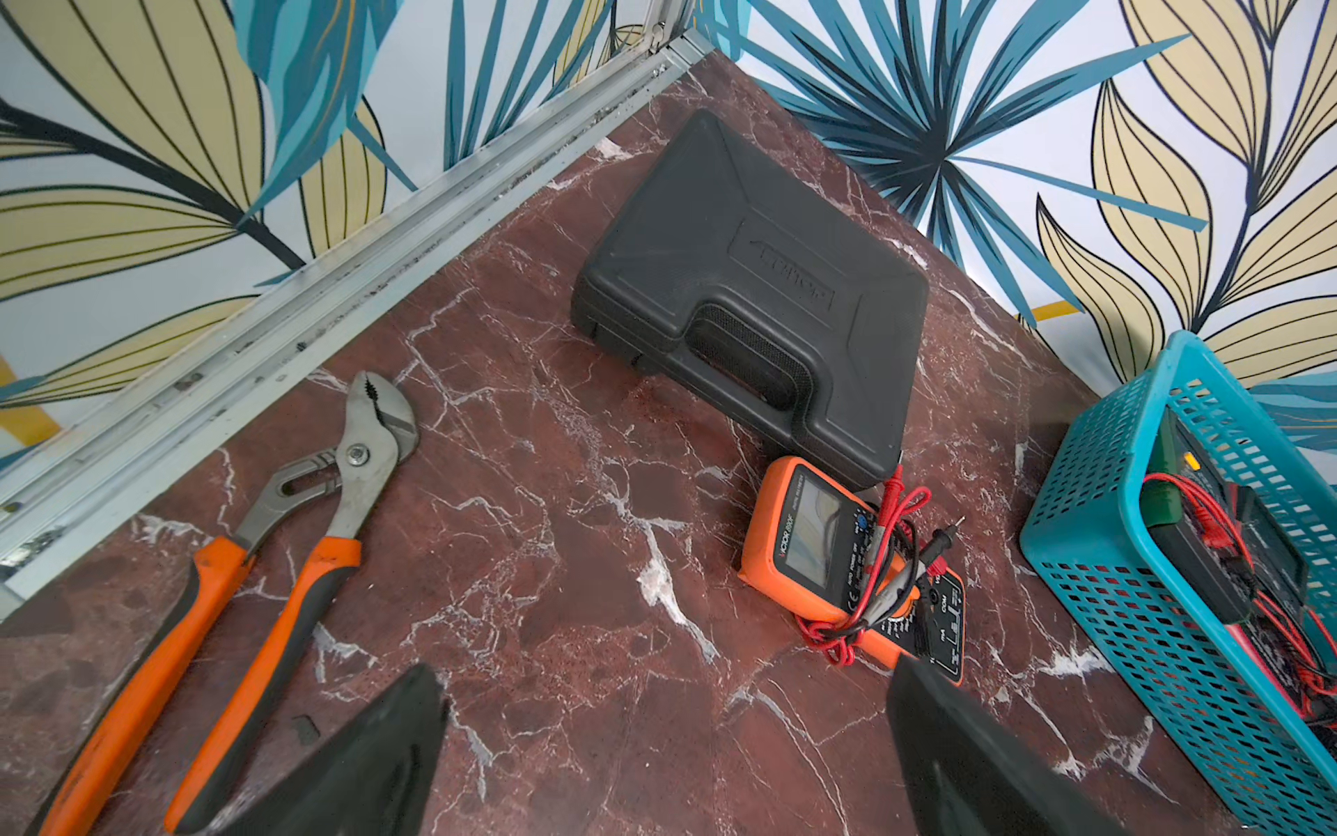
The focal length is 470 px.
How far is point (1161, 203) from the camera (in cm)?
42.1
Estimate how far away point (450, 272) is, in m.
0.30
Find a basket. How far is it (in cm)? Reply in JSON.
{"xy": [1177, 639], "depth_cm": 32.6}
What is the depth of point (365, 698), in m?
0.22
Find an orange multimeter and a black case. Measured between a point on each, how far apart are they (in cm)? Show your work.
Orange multimeter: pixel (810, 547), depth: about 28.0 cm
Black case: pixel (740, 291), depth: about 29.9 cm
Offset across the image: about 15.3 cm
Depth offset = 29.9 - 28.0 = 1.9 cm
Distance = sqrt(offset across the image^2 + depth offset^2) = sqrt(15.3^2 + 1.9^2) = 15.4 cm
